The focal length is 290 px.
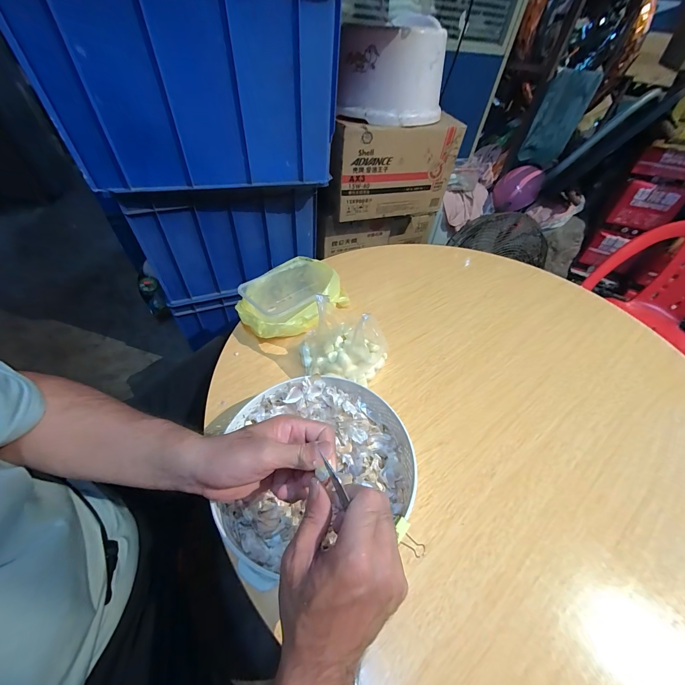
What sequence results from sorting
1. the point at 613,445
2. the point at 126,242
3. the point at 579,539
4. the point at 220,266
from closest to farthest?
the point at 579,539
the point at 613,445
the point at 220,266
the point at 126,242

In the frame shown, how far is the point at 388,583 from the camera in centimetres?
20.5

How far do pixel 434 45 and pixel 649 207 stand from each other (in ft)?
3.850

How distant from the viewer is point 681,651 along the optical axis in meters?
0.294

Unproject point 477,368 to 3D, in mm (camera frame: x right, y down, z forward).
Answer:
(248, 47, 533)

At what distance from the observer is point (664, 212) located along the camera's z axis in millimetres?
1191

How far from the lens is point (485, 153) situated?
1483mm

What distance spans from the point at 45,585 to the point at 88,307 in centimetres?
156.0

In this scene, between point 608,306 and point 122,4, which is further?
point 608,306

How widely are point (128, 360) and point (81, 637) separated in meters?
1.102

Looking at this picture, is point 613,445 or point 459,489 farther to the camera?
point 613,445

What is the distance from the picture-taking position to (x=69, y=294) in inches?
56.79

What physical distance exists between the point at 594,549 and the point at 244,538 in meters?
0.412

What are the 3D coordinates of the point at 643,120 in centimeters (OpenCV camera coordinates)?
(100.5, -74.1, 97.2)

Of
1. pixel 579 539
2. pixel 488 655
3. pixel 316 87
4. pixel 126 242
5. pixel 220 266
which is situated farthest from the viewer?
pixel 126 242

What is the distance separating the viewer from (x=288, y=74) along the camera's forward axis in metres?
0.597

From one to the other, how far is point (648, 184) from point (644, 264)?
0.344 metres

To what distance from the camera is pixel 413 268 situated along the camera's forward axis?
30.25 inches

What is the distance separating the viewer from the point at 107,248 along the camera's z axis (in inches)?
64.57

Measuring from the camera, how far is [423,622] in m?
0.299

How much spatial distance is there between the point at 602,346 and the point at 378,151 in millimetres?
723

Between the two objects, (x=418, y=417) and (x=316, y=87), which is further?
(x=316, y=87)

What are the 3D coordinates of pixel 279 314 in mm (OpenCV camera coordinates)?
(-112, -50, 519)
